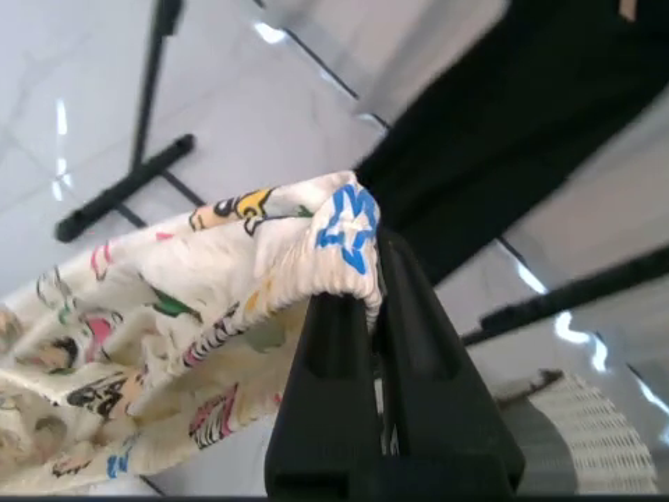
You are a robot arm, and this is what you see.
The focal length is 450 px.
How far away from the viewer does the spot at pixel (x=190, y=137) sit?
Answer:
113.0 centimeters
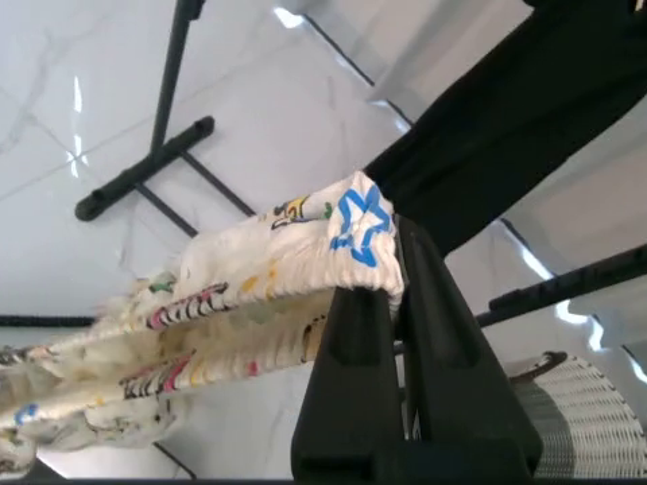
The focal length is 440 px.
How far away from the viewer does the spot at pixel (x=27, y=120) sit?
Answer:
97.9 centimeters
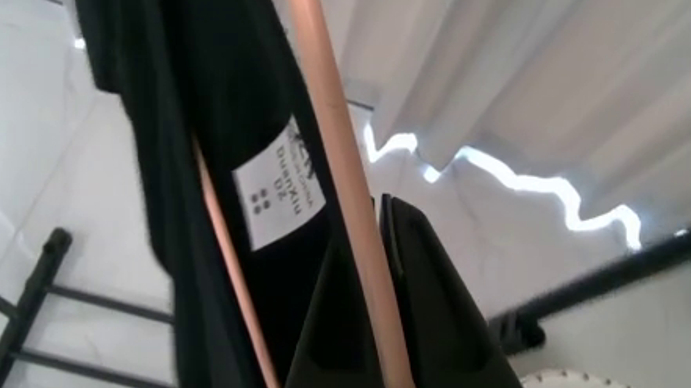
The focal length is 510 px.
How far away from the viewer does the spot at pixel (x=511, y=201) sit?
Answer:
140.3 centimeters
